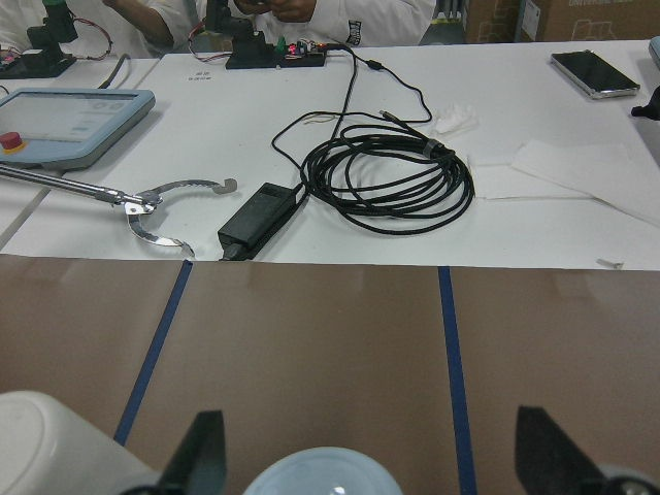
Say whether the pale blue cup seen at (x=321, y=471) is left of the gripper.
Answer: yes
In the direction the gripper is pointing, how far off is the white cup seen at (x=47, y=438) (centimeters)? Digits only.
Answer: 0.7
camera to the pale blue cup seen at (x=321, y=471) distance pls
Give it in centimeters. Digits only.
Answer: 16.0
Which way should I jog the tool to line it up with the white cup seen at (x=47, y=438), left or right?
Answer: left
